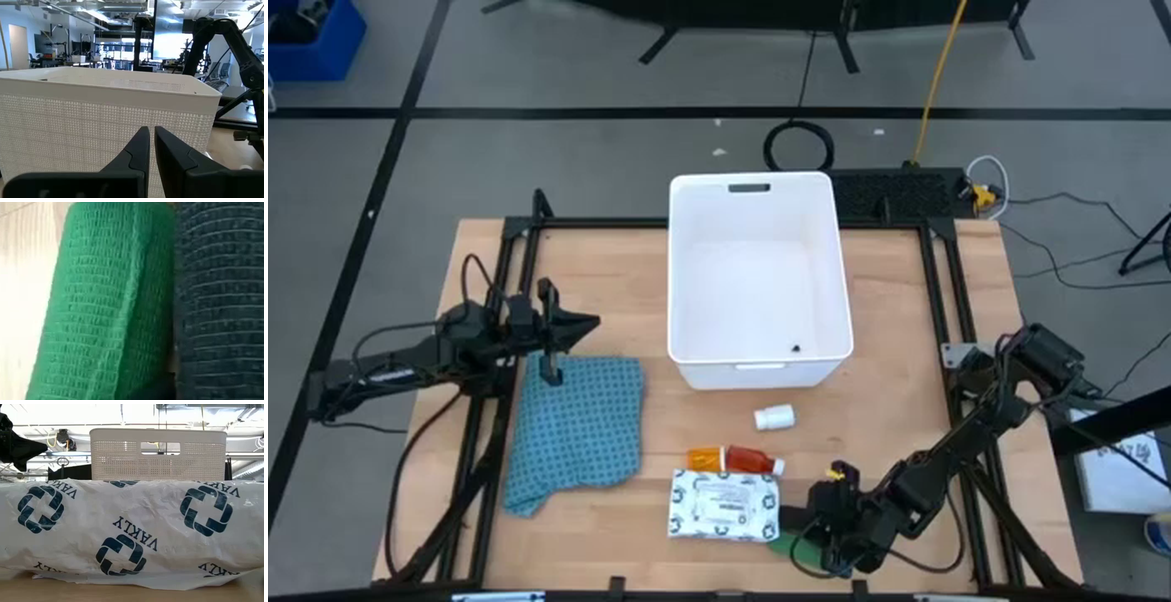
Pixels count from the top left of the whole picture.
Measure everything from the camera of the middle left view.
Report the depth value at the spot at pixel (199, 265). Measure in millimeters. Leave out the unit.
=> 89
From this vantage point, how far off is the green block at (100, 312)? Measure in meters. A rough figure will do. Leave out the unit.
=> 0.10
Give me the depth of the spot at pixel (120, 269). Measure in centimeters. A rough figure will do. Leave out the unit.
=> 10
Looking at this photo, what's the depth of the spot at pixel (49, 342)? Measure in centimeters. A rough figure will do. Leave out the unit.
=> 10
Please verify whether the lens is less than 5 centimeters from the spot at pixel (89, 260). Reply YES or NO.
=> NO
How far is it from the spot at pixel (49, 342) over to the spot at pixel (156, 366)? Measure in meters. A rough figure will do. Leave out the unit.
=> 0.03
